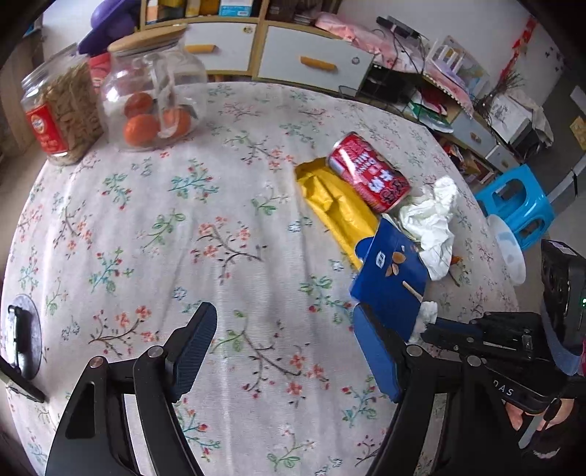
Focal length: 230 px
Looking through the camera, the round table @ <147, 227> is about 16.0 centimetres away.
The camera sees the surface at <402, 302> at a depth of 15.3 centimetres.
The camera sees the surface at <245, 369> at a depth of 13.2 centimetres.
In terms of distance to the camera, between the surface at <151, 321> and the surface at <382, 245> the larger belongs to the surface at <382, 245>.
